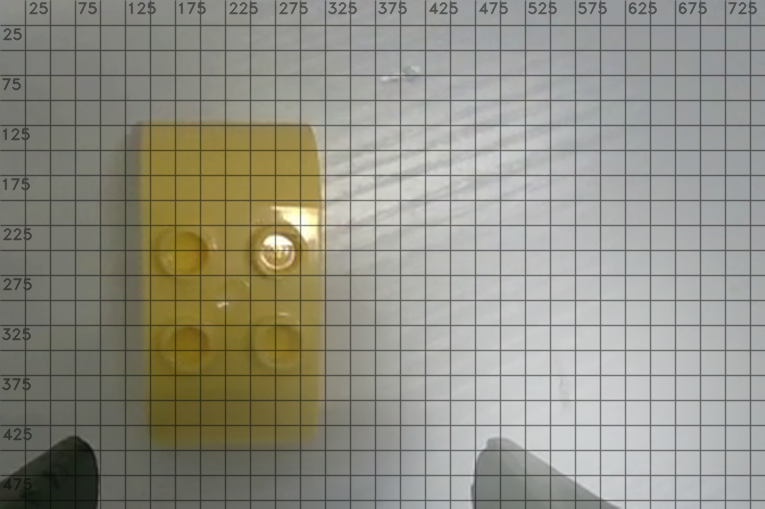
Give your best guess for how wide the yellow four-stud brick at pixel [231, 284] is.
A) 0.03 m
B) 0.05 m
A

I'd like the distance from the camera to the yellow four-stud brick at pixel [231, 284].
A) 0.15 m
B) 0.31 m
A

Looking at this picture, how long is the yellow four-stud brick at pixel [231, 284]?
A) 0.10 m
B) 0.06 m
B

